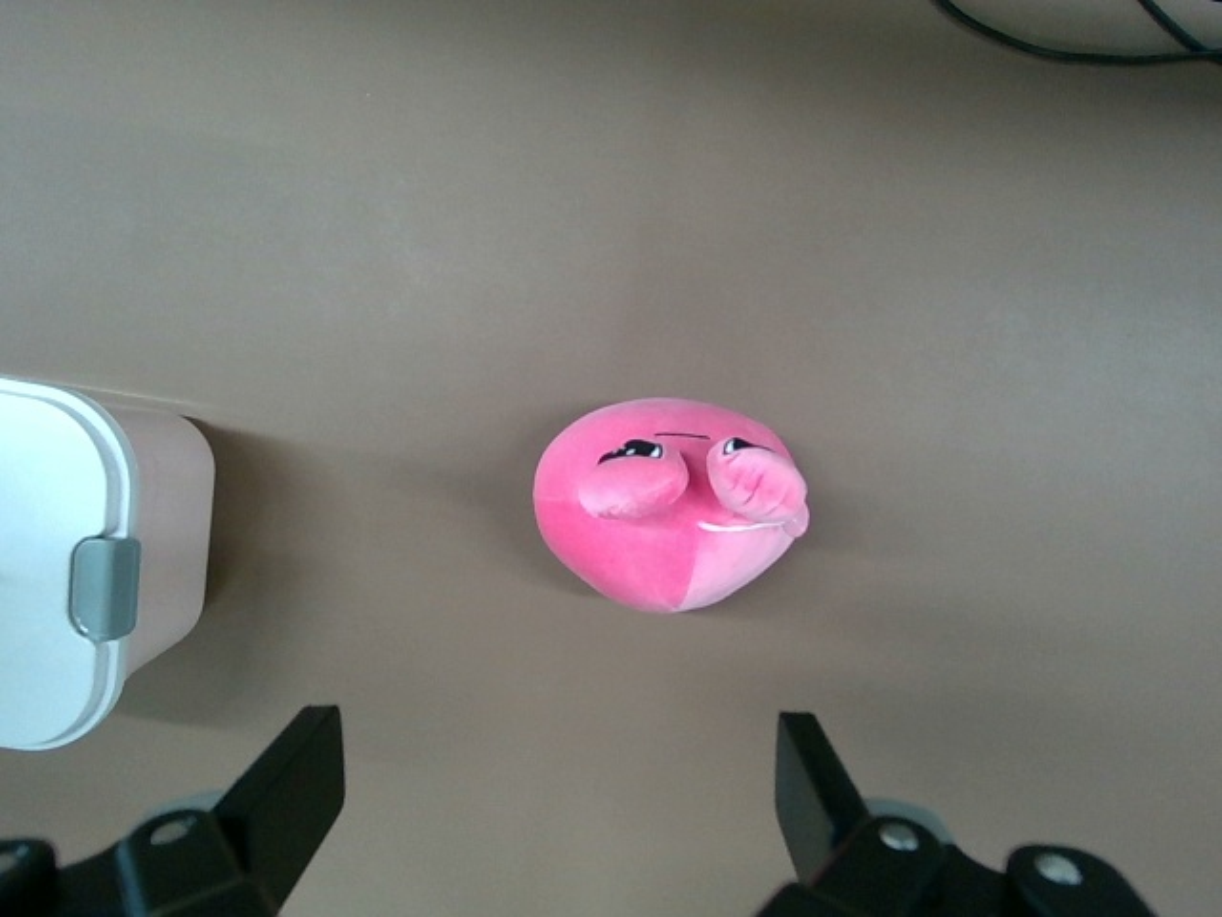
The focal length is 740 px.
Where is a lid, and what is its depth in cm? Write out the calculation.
Pixel: (69, 549)
Endpoints: (69, 392), (69, 740)
Size in the image = 740 - 392 = 348 px
Actual size ≈ 22.1 cm
Distance = focal length * actual size / size in the image = 740 * 22.1 / 348 = 47.0 cm
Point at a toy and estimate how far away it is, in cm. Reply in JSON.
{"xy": [669, 497], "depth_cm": 40.4}
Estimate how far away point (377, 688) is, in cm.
61.7
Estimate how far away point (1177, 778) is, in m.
0.590
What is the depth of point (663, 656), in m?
0.601
